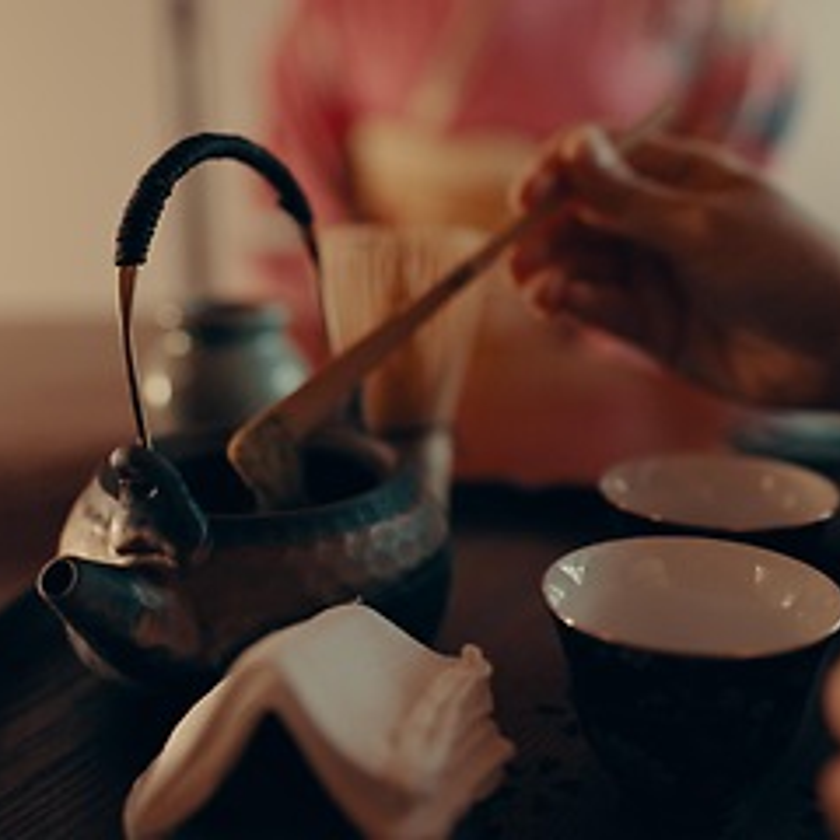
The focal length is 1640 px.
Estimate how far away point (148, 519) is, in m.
0.452
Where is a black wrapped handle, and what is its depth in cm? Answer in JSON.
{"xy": [180, 169], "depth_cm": 48.6}
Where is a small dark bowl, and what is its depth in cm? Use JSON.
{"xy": [691, 663], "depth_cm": 42.2}
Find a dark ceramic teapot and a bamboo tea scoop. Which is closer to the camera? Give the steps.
Dark ceramic teapot: at (204, 526), depth ~ 45.5 cm
Bamboo tea scoop: at (365, 355), depth ~ 56.5 cm
Comparison: 45.5 < 56.5
Closer: dark ceramic teapot
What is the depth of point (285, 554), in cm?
46.5
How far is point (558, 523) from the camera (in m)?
0.678
